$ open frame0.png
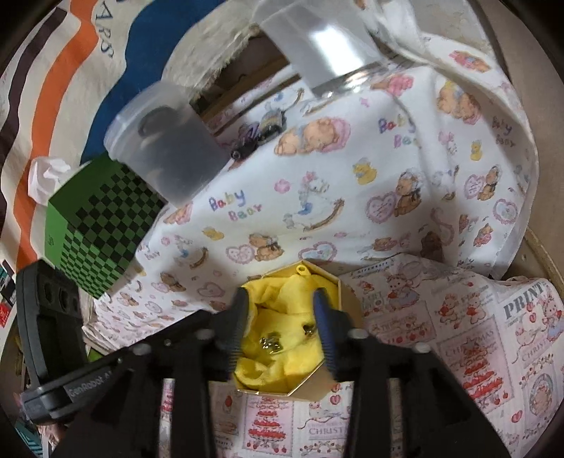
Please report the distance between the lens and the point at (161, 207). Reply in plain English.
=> Roughly 11.3 inches from the viewpoint.
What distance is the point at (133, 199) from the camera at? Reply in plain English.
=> Approximately 9.5 inches.
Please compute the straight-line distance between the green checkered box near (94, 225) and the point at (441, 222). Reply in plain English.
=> roughly 13.4 inches
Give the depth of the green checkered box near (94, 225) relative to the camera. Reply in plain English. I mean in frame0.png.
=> That's 7.0 inches.
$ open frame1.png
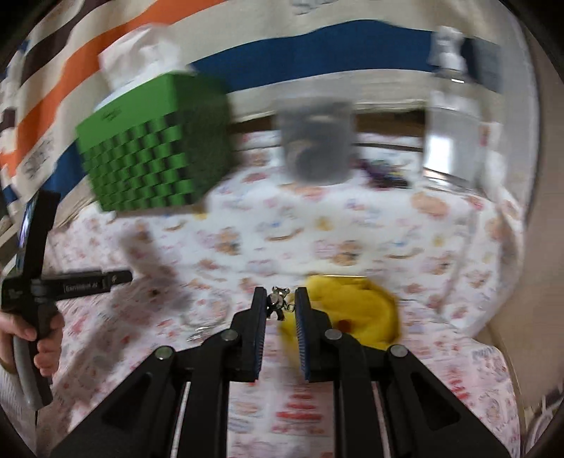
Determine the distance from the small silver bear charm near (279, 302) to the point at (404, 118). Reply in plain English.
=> roughly 13.3 inches
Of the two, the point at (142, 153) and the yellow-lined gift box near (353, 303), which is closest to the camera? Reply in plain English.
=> The point at (142, 153), by the look of it.
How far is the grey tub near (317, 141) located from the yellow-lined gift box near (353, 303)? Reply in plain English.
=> Around 6.7 inches, point to point.
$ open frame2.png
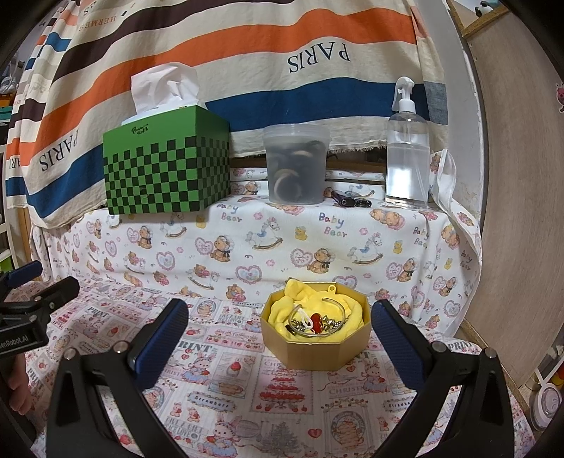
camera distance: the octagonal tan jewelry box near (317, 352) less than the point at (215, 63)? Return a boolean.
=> true
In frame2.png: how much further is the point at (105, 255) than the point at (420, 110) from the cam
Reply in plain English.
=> By about 2.8 inches.
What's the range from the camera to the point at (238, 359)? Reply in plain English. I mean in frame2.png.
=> Roughly 7.9 inches from the viewpoint.
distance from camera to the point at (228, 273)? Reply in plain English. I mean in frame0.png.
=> Around 8.6 inches.
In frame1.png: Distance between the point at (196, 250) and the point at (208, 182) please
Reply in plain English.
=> 3.4 inches
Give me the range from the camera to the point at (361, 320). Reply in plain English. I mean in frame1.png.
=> That's 8.0 inches.
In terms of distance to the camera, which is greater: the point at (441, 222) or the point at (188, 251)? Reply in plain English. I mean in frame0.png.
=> The point at (188, 251) sits farther back.
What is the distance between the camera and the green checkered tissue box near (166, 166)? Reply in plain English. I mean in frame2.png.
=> 9.1 inches, roughly.
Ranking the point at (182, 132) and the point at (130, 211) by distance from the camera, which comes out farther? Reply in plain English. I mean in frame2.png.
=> The point at (130, 211) is the more distant one.
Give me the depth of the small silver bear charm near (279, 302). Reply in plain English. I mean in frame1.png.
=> It's 4.9 inches away.
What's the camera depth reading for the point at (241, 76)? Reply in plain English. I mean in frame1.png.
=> The point at (241, 76) sits about 8.7 inches away.
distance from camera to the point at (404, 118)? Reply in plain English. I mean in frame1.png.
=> 10.5 inches.
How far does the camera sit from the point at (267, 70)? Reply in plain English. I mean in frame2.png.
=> 11.0 inches.
